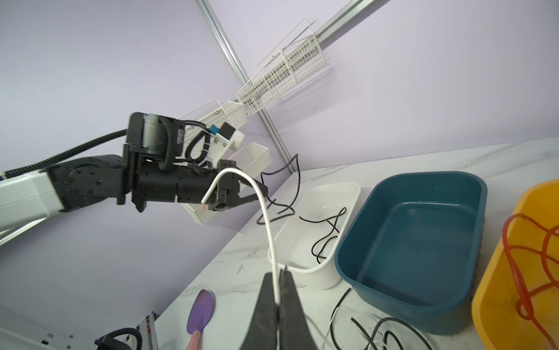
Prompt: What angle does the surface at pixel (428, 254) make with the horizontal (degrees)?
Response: 2

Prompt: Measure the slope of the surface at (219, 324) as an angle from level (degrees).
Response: 0

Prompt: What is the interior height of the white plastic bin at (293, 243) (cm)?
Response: 6

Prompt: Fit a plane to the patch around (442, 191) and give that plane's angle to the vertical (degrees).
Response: 13

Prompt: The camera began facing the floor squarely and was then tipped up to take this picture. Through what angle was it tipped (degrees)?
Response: 72

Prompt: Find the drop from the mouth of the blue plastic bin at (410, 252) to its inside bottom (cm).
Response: 7

